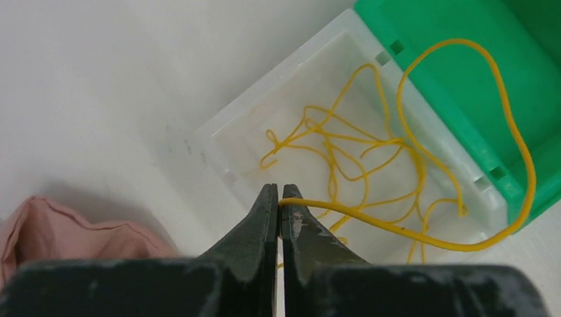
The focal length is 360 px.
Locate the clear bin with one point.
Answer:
(272, 81)

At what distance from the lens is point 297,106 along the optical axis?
0.925 ft

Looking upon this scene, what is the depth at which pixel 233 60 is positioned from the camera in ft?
0.948

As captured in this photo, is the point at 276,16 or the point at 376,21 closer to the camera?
the point at 376,21

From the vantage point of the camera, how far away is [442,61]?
269 mm

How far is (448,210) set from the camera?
0.275m

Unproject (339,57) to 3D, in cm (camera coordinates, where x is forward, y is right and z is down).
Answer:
(21.8, 3.6, -6.1)

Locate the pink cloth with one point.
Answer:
(50, 253)

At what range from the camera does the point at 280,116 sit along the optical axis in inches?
11.19

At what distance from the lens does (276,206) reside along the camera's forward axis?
0.115 m

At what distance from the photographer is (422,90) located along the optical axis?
0.653ft

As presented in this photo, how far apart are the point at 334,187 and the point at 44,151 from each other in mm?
247

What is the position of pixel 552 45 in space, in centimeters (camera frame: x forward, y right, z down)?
(24.8, 19.2, -8.0)

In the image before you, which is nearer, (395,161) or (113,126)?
(395,161)

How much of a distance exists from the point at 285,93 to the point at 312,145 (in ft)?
0.239

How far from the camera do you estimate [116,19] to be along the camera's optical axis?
0.298m

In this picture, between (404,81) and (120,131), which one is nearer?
(404,81)

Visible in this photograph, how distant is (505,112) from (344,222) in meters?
0.143

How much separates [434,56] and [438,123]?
94mm
